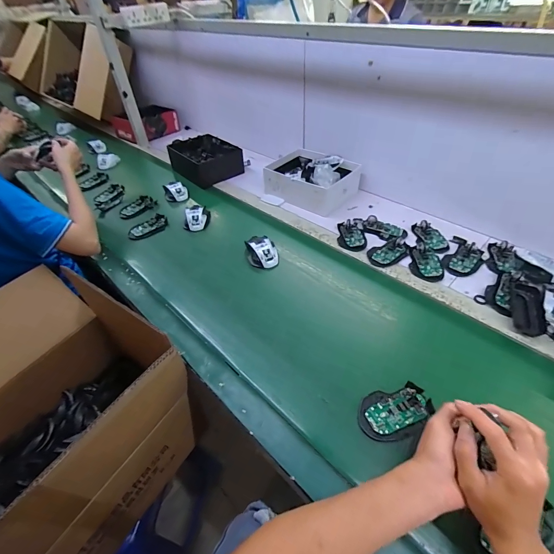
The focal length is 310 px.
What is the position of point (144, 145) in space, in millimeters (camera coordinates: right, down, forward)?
(-576, -567, 1341)

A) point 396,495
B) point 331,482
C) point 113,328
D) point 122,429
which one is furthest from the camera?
point 113,328

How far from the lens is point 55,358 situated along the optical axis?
28.56 inches

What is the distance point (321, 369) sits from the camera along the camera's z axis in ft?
1.867

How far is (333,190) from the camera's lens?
0.896 meters

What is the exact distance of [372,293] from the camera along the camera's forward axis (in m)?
0.665

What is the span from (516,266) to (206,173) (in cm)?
89.6

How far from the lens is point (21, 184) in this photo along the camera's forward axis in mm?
1061

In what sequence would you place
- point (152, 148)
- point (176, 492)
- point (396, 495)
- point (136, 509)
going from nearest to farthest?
point (396, 495), point (136, 509), point (176, 492), point (152, 148)

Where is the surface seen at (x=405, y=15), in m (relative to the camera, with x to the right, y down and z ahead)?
(0.650, -1.327, 1.621)

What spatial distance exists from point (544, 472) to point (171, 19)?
1.596 m

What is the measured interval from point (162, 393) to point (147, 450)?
136mm

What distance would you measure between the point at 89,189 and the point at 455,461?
1233 mm

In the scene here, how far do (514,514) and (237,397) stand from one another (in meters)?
0.370

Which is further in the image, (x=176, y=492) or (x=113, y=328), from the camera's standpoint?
(x=176, y=492)

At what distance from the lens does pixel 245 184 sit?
108.0 centimetres

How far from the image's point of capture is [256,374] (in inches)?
21.73

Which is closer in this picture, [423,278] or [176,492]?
[423,278]

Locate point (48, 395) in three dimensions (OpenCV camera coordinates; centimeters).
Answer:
(-56.3, 29.2, 73.9)

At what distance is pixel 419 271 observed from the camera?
2.337ft

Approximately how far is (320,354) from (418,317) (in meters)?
0.207

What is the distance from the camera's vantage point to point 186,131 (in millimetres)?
1517
